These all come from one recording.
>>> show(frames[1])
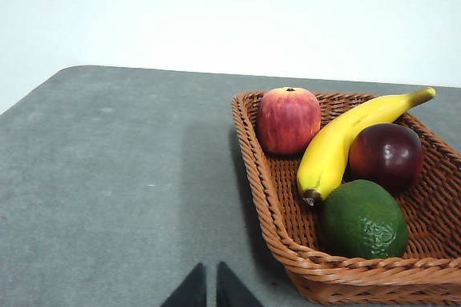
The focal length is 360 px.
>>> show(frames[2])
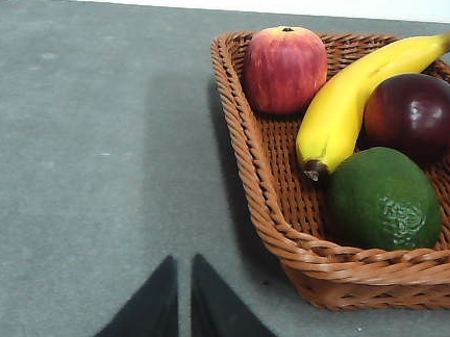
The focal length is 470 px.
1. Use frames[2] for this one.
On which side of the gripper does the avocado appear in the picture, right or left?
right
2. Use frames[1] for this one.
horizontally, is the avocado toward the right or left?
right
